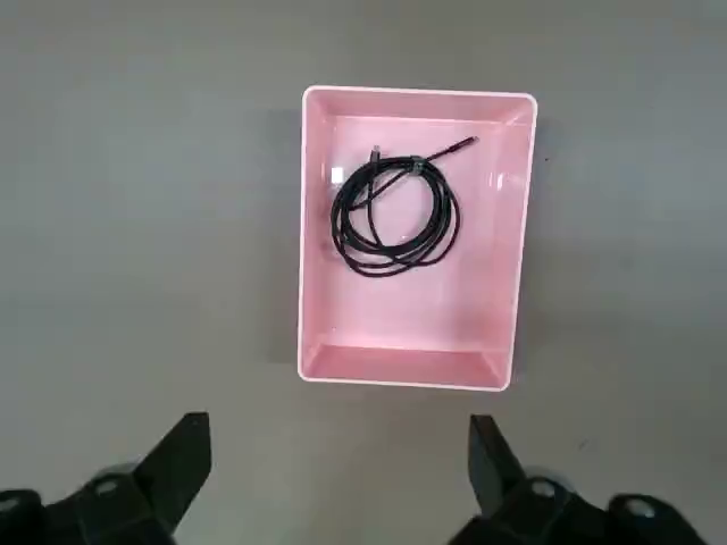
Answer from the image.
Estimate how far the surface at 88,90 lies from the surface at 652,91 in the physical scene.
[A] 1082 mm
[B] 704 mm
[C] 458 mm
[B]
Estimate how far the surface at 460,404 lies from the pink box seen at 403,367 in the physical scene.
[A] 123 mm
[B] 201 mm
[A]
Estimate how far the surface at 336,105 lies from the surface at 210,117 in the physical scene.
[A] 171 mm
[B] 91 mm
[A]
Estimate how far the surface at 662,220 lies from the surface at 383,526 in the physical scene.
[A] 358 mm
[B] 570 mm
[B]
the camera and the pink box seen at 403,367 less than 400 mm apart?
[A] No
[B] Yes
[A]
What's the camera's distance to the surface at 383,526?
[A] 316 mm
[B] 920 mm
[C] 644 mm
[D] 451 mm
[C]
